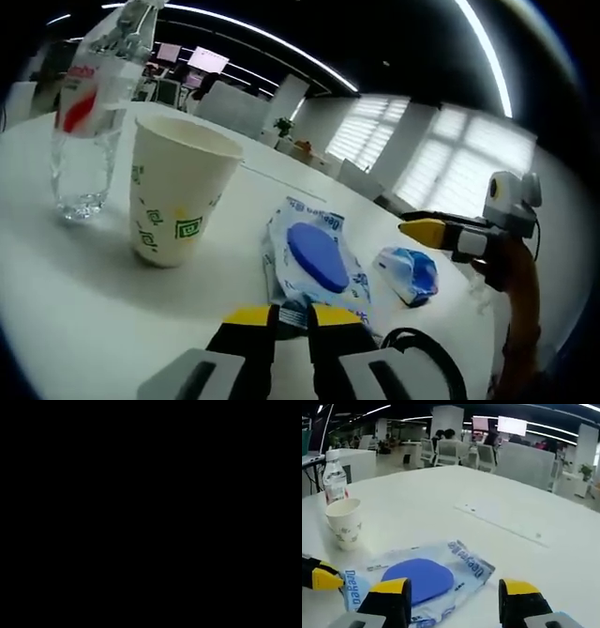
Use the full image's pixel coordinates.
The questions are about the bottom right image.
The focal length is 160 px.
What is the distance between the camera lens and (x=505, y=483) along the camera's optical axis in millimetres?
801

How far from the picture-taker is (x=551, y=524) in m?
0.428

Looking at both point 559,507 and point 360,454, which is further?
point 360,454

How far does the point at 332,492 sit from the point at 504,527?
1.332 ft

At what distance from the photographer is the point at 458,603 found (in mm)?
184

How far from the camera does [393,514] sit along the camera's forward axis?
39.0 cm

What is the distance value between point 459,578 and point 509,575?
93mm

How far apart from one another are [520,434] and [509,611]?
3.505 m

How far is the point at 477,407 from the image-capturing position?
13.932 feet

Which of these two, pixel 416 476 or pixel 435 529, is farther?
pixel 416 476

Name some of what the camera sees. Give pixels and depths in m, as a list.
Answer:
- bench (556, 552): 0.300 m
- paper cup (345, 521): 0.212 m
- wipe packet (423, 578): 0.210 m

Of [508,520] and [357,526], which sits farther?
[508,520]

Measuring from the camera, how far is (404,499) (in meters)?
0.489

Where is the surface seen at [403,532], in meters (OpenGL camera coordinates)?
(-0.102, -0.036, -0.329)

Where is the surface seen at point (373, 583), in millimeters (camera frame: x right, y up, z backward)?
(-110, -97, -191)

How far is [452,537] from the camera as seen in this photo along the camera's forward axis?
0.331m

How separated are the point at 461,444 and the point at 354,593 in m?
3.137

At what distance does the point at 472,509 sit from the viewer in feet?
1.515
